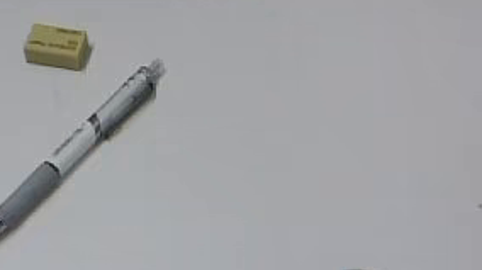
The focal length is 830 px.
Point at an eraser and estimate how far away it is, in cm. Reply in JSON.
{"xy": [56, 46], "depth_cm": 46.1}
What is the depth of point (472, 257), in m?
0.387
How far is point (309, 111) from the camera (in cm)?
44.3
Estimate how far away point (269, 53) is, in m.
0.470
